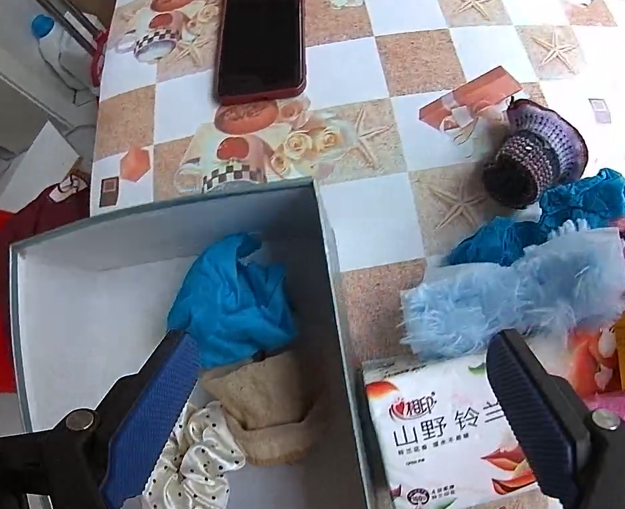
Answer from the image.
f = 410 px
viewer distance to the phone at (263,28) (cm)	31
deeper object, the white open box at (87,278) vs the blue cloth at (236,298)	white open box
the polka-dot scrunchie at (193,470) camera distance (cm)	23
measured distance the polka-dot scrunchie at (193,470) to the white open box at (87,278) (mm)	170
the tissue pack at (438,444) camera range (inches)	8
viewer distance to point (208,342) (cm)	22
